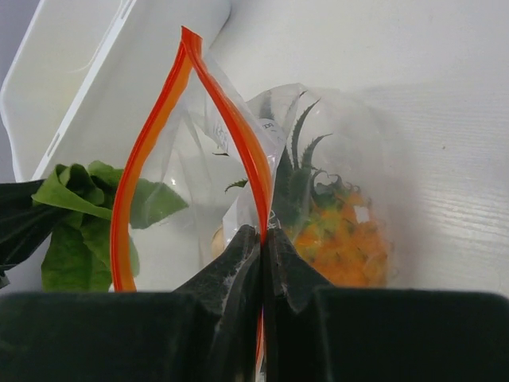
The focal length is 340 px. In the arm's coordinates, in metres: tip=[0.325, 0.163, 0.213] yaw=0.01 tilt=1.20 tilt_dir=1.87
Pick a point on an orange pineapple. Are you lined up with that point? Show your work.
Orange pineapple: at (339, 235)
Going straight down, the gripper lands at: (397, 251)
Gap right in the image ≈ -0.043 m
Gap up in the image ≈ 0.015 m
Image right, in the arm's axes = (cos(yaw), sin(yaw)) = (cos(0.01), sin(0.01)) = (1.000, 0.010)
Image up, in the arm's axes = (-sin(yaw), cos(yaw)) = (-0.010, 1.000)
Move = gap right × image right + gap up × image up = -0.043 × (1.000, 0.010) + 0.015 × (-0.010, 1.000) = (-0.043, 0.015) m
Goal = tip + move = (0.325, 0.163) + (-0.043, 0.015) = (0.282, 0.178) m
Distance to move = √((-0.043)² + 0.015²) = 0.046 m
Lined up (within 0.02 m)? 0.046 ≥ 0.02, so no
